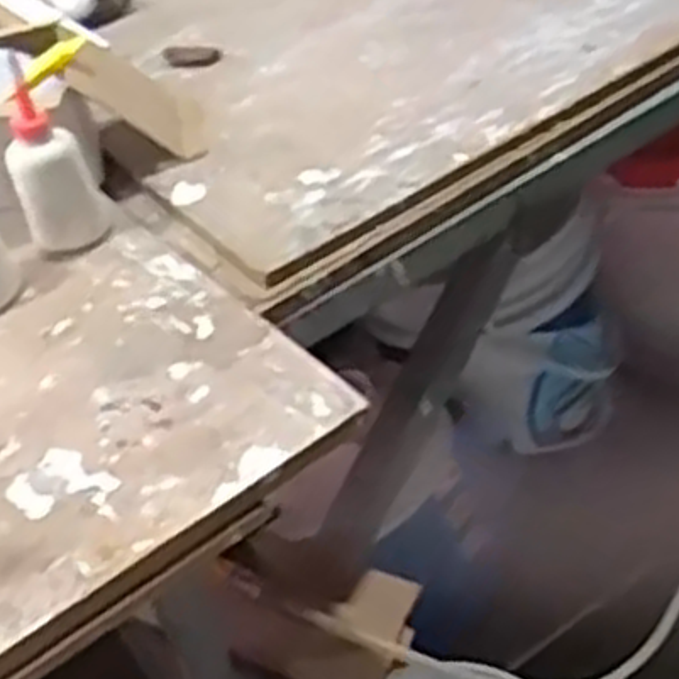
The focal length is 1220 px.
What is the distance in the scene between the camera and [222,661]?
1.141m

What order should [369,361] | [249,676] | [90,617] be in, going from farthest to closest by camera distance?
1. [369,361]
2. [249,676]
3. [90,617]

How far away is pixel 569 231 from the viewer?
135.0 cm

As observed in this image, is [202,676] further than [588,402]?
No

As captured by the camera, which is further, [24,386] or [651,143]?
[651,143]

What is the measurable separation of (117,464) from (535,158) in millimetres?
470

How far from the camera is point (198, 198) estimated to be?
3.466 feet

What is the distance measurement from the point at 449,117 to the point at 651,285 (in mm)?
535

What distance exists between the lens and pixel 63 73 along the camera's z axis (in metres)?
1.066

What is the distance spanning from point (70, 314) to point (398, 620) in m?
0.387

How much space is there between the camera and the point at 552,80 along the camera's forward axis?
3.674 ft

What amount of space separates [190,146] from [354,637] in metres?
0.468

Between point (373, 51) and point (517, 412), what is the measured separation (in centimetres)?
45.8

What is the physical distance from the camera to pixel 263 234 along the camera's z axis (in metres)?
0.997

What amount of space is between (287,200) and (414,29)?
305 mm

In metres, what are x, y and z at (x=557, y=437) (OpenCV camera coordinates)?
(0.265, 0.119, 1.468)

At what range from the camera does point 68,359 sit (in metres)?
0.926

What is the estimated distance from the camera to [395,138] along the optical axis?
107.1 cm

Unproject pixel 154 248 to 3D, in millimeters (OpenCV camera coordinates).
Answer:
(-151, -75, 1021)

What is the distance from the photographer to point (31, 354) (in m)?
0.939

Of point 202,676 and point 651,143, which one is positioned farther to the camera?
point 651,143

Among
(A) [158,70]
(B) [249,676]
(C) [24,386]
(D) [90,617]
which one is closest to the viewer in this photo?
(D) [90,617]

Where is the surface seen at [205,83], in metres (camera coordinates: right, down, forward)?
(-0.130, -0.250, 1.206)
